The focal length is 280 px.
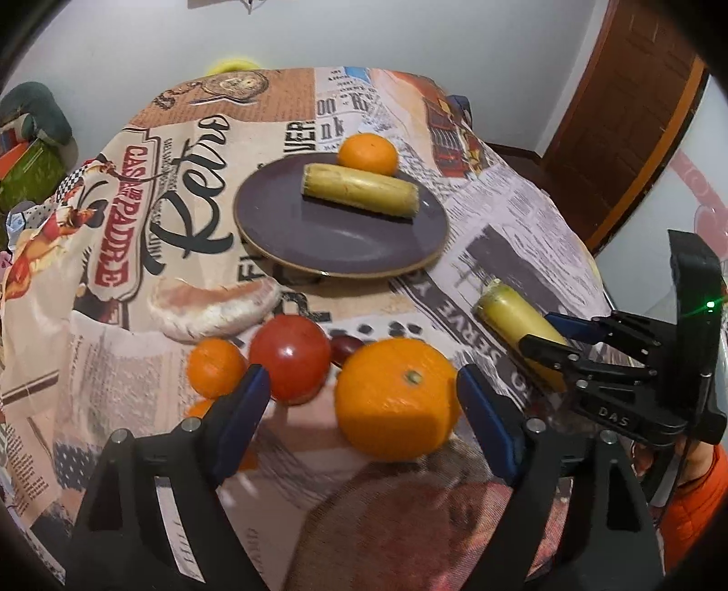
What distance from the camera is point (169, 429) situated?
126mm

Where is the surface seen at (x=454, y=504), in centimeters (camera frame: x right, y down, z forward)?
(5.1, 12.1, 12.1)

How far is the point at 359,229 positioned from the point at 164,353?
0.188 m

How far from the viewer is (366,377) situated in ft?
0.412

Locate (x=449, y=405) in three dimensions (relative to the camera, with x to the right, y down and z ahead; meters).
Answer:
(0.040, 0.054, 0.122)

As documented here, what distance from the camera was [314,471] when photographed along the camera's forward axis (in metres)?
0.129

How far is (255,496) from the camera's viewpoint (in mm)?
113

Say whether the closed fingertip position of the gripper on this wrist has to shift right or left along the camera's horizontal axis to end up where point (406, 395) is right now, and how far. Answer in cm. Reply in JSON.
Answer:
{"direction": "right", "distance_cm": 1.9}

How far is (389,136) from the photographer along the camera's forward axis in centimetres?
34.4

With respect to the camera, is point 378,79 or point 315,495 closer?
point 315,495

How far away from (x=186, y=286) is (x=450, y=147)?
385mm

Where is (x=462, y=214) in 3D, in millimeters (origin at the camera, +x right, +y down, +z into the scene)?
(104, -84, 280)

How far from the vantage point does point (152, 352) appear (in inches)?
6.15

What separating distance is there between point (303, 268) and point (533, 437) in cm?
15.8

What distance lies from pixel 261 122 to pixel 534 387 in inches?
18.28

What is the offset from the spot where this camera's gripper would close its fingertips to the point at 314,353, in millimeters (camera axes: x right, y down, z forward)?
(-26, -3, 13)

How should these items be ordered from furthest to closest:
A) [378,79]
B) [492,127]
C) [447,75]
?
[492,127] > [447,75] > [378,79]

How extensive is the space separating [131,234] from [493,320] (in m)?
0.343

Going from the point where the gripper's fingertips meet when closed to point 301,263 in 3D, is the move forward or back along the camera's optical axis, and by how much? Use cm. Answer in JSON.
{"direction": "forward", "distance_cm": 5.1}

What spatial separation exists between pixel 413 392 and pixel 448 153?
1.141 ft

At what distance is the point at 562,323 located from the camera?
188 mm

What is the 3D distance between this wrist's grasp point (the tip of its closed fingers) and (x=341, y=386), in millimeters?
15

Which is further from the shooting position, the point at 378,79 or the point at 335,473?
the point at 378,79

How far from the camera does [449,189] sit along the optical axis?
0.298m

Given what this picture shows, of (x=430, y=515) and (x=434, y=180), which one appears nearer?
(x=430, y=515)

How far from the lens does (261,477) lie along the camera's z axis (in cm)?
12.2

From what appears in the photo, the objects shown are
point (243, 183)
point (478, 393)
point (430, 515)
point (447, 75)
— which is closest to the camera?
point (478, 393)
